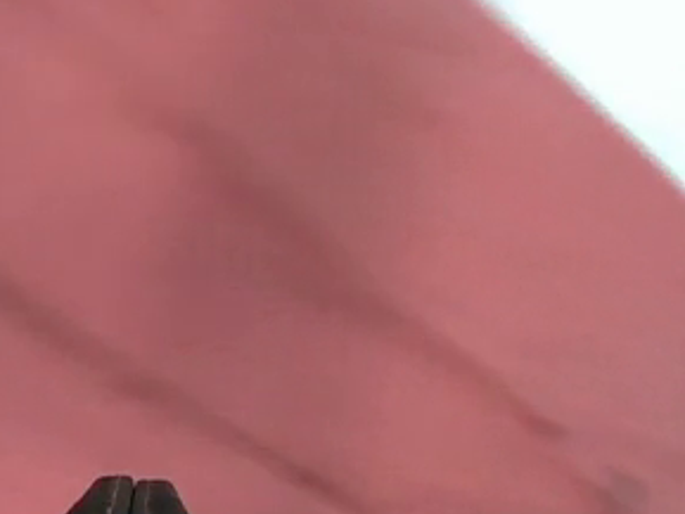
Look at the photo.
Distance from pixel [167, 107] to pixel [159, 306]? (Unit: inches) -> 2.3
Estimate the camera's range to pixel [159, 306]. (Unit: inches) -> 11.0
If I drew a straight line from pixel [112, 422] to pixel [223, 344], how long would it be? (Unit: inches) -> 1.7
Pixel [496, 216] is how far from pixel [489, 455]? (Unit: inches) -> 3.0
